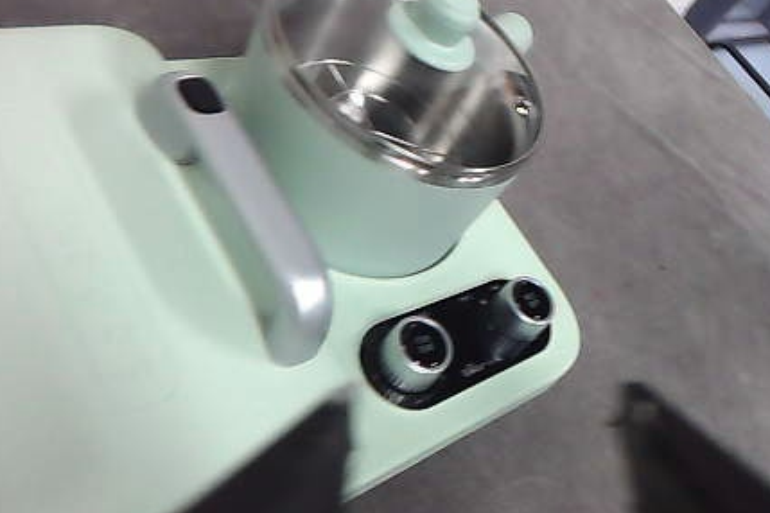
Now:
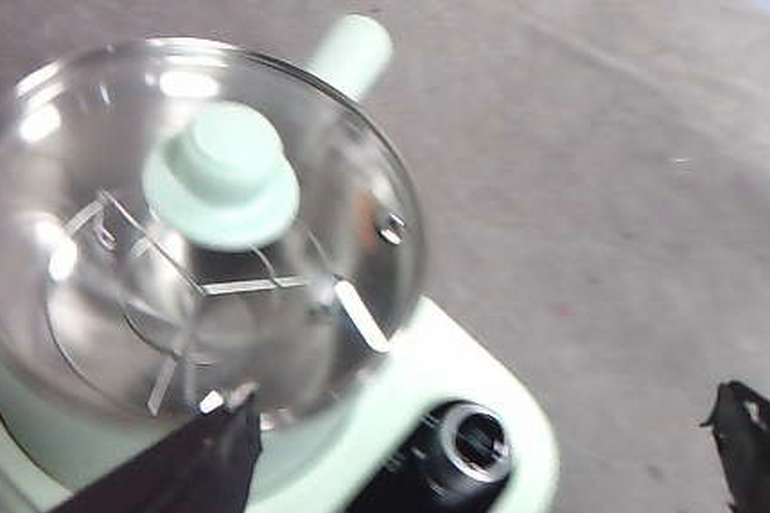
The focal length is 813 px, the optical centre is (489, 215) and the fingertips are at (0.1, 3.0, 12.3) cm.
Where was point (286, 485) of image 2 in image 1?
[386, 277]
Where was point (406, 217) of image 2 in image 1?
[533, 107]
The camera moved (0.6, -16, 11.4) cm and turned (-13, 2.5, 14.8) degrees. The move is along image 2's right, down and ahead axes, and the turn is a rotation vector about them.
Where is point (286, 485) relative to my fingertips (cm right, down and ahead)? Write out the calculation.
In image 1: (386, 277)
Lens distortion: small
Corrected for the turn = (386, 277) rotated by (13, -2.5, -14.8) degrees = (345, 123)
Parallax in y = 123 - 485 = -362 px
Pixels from centre = 123 - 215 = -92 px
Depth = (focal length · move down - pixels from centre · move ahead) / parallax = (813 · (-16) - (-92) · 11.4) / (-362) = (-13008 - (-1048.8)) / (-362) = -11959.2 / (-362) = 33.0 cm
Right of the camera = (x - centre x) · depth / focal length = (286 - 489) · 33.0 / 813 = -8.2 cm
Down from the camera = (y - centre y) · depth / focal length = (485 - 215) · 33.0 / 813 = 11.0 cm
Offset = (right, down, depth) - fingertips = (-8.2, 11.0, 33.0) - (0.1, 3.0, 12.3) = (-8.3, 8.0, 20.7) cm
Between the fingers? no
